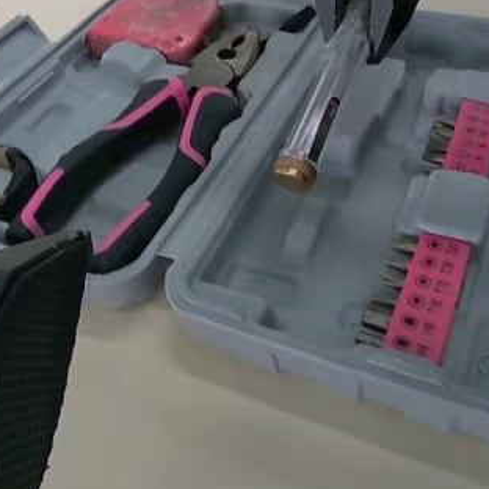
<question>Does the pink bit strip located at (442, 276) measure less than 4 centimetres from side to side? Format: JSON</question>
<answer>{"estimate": true}</answer>
